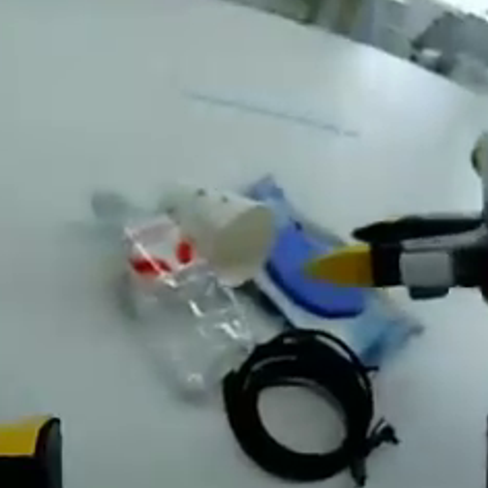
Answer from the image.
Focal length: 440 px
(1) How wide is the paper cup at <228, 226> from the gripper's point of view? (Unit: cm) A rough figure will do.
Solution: Approx. 5 centimeters.
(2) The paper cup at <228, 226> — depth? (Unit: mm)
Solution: Approx. 308 millimeters.
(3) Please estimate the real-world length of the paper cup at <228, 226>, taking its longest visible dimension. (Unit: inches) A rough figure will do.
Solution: Approx. 3 inches.
